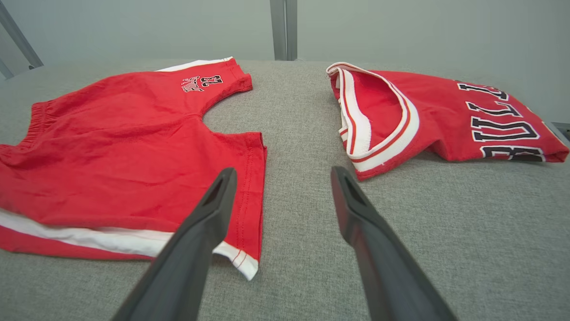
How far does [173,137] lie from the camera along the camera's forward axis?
0.826 ft

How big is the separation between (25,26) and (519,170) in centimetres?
124.0

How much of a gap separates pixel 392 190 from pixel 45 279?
0.29 meters

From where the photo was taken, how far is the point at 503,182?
0.21 meters

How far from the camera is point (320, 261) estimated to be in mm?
172

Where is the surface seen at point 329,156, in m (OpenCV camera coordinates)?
(0.042, -0.004, 0.231)

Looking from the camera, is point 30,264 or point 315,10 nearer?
point 30,264

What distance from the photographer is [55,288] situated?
16.8 cm

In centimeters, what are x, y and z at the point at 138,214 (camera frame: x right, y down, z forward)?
(-12.1, 4.5, 19.4)

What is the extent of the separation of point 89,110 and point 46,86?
21.9 cm

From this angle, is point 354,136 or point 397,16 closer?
point 354,136

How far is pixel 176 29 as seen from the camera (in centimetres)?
65.1

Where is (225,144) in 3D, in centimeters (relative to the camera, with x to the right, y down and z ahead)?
(-5.9, -1.6, 23.4)

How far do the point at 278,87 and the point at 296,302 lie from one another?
9.94 inches

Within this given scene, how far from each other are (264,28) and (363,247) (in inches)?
26.41

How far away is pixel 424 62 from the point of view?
2.033ft

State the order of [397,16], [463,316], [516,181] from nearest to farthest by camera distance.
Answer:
[463,316]
[516,181]
[397,16]

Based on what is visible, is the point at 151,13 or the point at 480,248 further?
the point at 151,13

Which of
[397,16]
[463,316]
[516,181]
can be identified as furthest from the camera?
[397,16]

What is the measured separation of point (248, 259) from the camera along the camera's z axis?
0.15 metres

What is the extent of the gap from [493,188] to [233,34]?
653 mm

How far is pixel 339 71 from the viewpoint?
256mm

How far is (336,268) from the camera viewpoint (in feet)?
0.56
